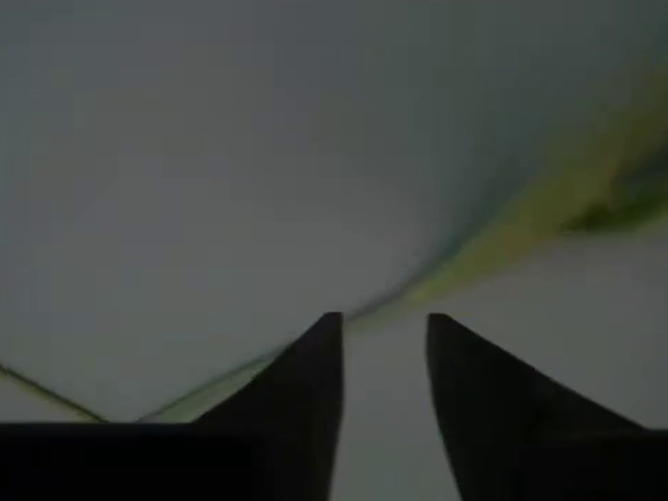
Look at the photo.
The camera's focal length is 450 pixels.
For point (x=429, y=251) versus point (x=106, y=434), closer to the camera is point (x=106, y=434).
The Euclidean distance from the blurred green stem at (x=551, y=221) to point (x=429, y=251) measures 1.6 inches.
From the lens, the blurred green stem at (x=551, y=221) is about 5.6 inches away.
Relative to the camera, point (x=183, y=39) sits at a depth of 5.4 inches.
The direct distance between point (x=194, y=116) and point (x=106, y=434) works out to 5.1 inches.
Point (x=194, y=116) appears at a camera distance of 5.8 inches.
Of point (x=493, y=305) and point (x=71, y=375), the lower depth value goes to point (x=493, y=305).
